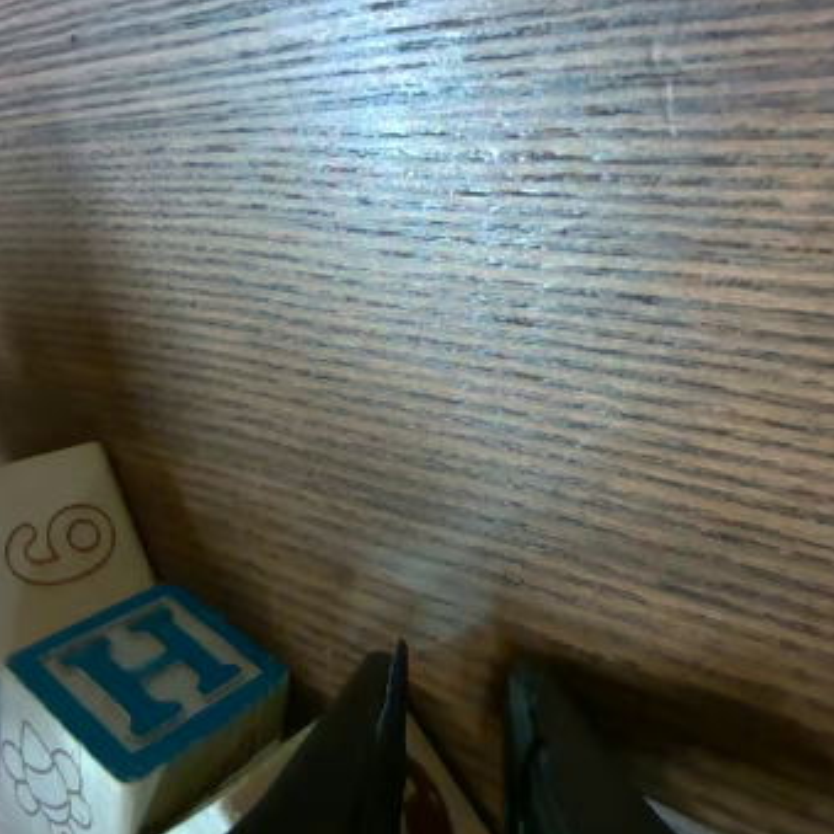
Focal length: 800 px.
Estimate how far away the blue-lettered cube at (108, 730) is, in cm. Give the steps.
Real size ≈ 4.2 cm
Opposite edges: (3, 783), (265, 652)
Size in pixels = √((265 - 3)² + (783 - 652)²) = 293 px
Depth = focal length × real size / size in pixels = 800 × 4.2 / 293 = 11.5 cm
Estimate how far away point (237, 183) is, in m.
0.107
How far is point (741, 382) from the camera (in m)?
0.075
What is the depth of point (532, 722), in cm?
7.5
